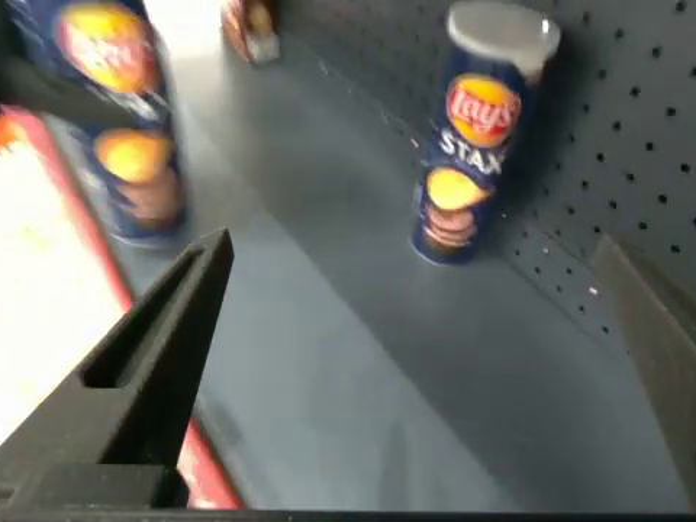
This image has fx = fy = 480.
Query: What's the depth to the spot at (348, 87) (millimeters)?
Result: The depth of the spot at (348, 87) is 564 millimeters.
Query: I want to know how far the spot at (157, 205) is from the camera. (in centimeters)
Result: The camera is separated from the spot at (157, 205) by 37.2 centimeters.
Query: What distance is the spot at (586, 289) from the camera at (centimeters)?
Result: In this image, the depth of the spot at (586, 289) is roughly 37.6 centimeters.
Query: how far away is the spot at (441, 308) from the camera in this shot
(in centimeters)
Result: Seen from the camera, the spot at (441, 308) lies at a depth of 40.0 centimeters.
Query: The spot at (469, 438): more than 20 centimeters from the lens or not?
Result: yes
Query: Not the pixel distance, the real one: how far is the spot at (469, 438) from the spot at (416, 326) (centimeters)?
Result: The spot at (469, 438) and the spot at (416, 326) sit about 9.7 centimeters from each other.
